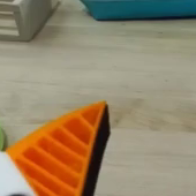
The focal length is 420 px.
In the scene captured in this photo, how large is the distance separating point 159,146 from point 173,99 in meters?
0.07

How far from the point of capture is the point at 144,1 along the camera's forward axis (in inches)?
21.72

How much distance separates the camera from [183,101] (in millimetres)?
429

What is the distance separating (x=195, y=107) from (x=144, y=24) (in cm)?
17.7

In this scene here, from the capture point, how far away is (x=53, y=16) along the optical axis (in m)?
0.60

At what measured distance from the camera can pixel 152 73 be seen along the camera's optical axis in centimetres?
47.4

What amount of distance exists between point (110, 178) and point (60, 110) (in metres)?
0.10

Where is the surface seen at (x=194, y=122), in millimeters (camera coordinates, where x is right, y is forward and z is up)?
(94, 405, -25)

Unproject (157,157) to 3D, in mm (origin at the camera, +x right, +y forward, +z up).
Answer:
(53, 378, -54)

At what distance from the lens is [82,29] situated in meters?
0.56

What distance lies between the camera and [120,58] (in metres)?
0.50

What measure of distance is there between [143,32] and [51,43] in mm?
115

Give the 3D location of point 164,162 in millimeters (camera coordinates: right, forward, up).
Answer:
(59, 372, -57)

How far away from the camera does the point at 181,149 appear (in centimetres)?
38.1

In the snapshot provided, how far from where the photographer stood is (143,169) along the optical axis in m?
0.37

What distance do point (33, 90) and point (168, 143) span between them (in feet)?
0.54

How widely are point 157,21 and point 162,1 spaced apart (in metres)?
0.03

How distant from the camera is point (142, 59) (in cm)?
49.6
